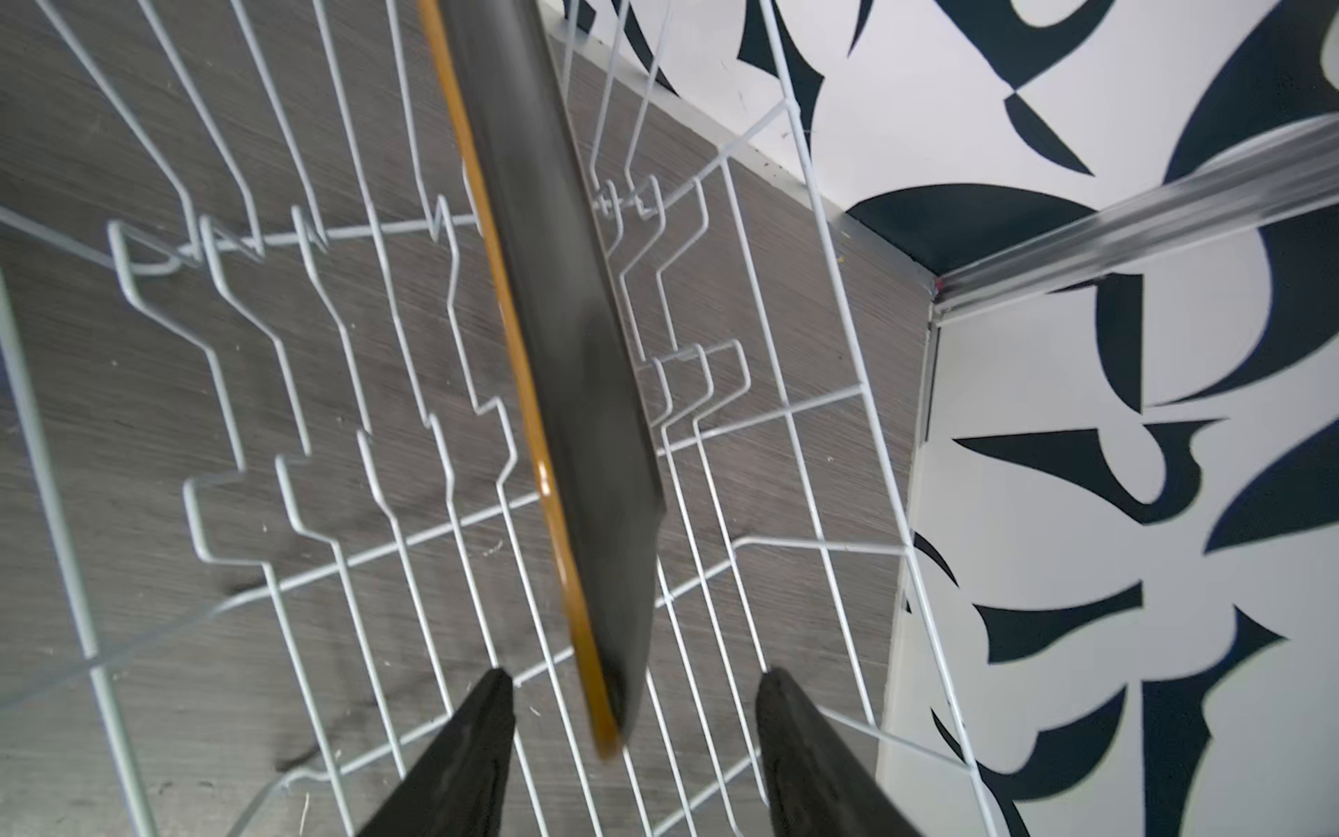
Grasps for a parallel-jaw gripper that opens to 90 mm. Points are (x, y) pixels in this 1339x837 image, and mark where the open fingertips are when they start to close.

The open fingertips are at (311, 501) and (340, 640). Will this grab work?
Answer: Yes

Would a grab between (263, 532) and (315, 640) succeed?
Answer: Yes

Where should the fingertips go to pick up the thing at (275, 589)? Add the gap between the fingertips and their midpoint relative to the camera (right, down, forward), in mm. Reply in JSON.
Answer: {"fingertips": [[296, 532], [323, 607]], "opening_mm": 35, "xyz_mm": [-155, 64, 222]}

